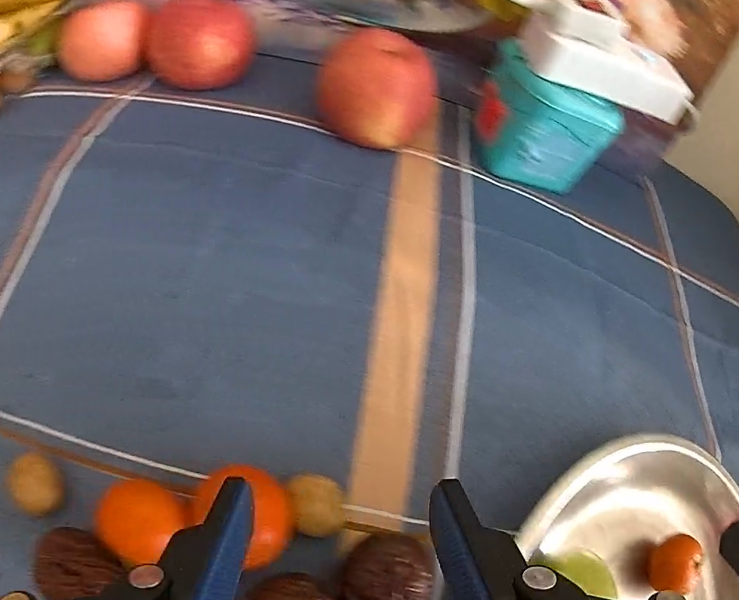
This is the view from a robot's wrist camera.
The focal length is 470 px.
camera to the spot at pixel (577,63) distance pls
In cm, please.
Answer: I'd estimate 22.8 cm.
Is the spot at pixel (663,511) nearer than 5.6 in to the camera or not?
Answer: No.
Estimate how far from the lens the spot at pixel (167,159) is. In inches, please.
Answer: 9.4 in, roughly.
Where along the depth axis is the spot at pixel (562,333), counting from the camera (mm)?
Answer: It's 242 mm away.
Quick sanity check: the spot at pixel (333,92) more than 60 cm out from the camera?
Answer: No.
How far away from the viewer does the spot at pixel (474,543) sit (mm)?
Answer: Somewhere near 83 mm.
